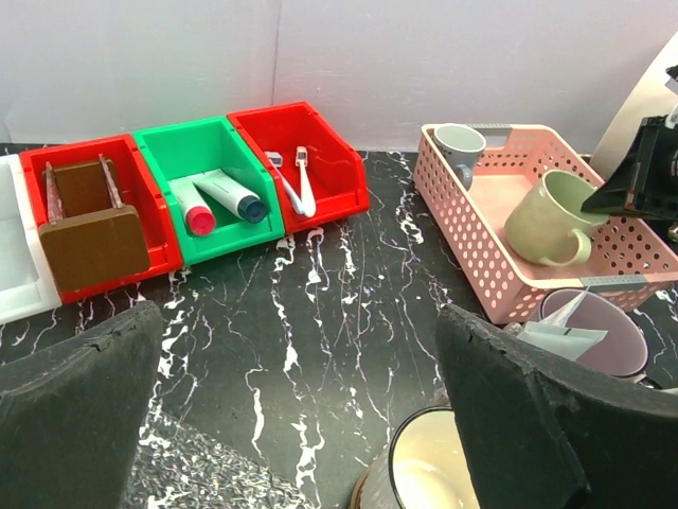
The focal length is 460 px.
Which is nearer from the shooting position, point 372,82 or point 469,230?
point 469,230

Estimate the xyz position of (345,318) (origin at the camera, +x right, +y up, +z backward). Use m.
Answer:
(0.007, -0.069, -0.495)

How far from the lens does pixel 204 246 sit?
0.479m

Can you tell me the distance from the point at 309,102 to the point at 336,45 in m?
0.086

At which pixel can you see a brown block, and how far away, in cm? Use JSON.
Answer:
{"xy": [92, 244], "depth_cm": 36.7}

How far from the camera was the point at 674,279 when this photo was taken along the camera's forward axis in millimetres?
501

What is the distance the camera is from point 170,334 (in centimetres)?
44.4

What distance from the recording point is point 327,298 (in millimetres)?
510

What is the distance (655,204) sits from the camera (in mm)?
497

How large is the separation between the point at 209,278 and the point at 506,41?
52.9cm

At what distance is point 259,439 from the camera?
39.0cm

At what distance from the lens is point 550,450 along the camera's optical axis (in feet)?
0.274

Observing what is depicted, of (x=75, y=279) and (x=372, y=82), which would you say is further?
(x=372, y=82)

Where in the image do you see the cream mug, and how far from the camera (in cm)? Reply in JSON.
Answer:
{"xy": [426, 467], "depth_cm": 28.5}

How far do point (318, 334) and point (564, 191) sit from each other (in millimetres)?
365

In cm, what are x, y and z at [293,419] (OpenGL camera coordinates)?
(-4.1, -14.9, -40.9)

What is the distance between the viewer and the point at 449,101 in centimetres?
71.3

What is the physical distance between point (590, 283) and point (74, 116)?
0.663m

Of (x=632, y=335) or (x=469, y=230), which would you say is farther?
(x=469, y=230)
